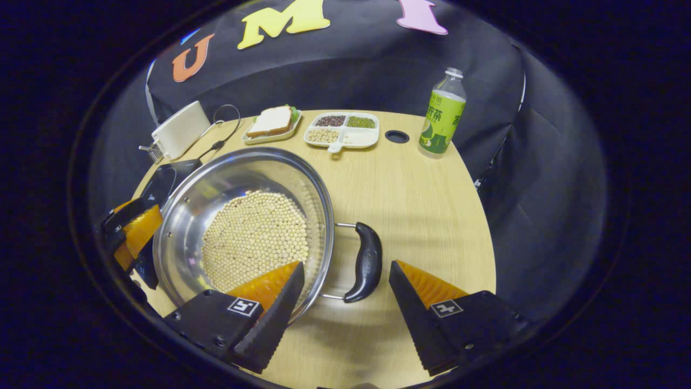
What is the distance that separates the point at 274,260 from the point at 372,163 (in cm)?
24.2

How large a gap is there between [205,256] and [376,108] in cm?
68.7

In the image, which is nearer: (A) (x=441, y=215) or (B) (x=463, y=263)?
(B) (x=463, y=263)

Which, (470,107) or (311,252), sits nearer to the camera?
(311,252)

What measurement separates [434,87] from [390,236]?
287 millimetres

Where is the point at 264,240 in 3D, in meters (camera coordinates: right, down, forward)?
(-0.115, 0.066, 0.216)

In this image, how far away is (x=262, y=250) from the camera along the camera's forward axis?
206mm

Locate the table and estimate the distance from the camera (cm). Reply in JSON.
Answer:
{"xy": [432, 216], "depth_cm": 23.4}

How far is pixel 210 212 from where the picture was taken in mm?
233

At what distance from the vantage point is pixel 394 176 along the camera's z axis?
0.287m

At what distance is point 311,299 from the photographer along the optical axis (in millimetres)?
112

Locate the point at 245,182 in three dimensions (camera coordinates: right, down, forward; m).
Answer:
(-0.169, -0.031, 0.253)

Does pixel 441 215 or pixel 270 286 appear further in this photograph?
pixel 441 215

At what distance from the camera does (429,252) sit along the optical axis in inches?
7.87

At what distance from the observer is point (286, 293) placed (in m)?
0.093

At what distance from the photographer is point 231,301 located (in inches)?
2.41

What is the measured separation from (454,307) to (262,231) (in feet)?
0.796

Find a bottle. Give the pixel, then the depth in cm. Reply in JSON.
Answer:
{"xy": [442, 113], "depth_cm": 22.7}

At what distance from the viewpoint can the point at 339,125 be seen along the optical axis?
38.2cm
